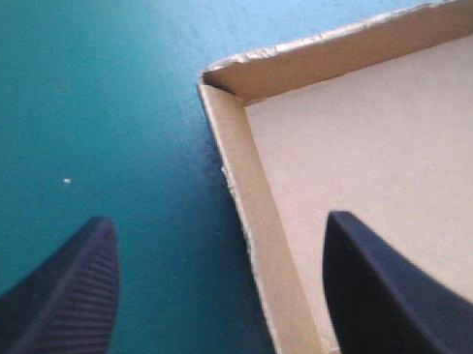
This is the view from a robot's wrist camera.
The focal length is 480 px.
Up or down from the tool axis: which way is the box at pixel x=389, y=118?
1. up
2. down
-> 2
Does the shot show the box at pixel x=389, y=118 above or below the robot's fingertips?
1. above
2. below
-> 1
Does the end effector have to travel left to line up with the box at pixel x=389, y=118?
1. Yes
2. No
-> 2
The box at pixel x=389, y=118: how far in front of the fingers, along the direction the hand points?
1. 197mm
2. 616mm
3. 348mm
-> 1
